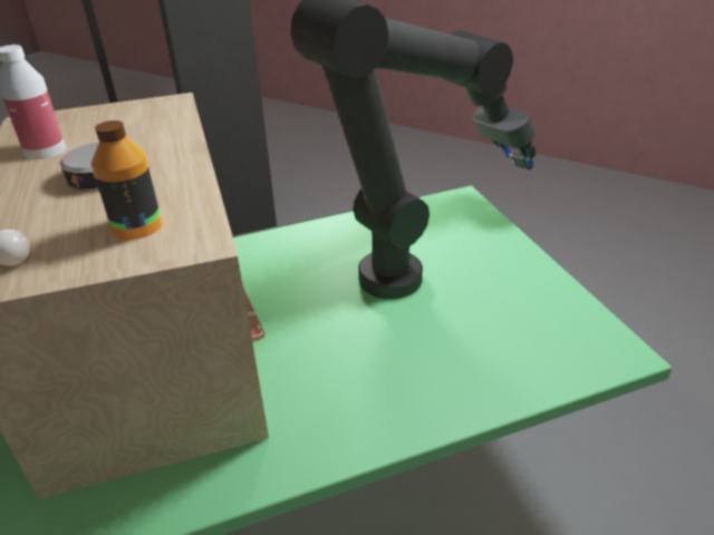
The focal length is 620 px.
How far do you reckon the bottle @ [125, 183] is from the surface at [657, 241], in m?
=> 2.210 meters
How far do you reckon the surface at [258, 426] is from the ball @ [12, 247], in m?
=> 0.386 meters
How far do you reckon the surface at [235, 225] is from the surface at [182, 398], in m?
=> 1.728 meters
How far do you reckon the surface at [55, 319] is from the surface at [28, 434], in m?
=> 0.178 meters
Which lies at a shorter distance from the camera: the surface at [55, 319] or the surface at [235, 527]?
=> Closer: the surface at [55, 319]
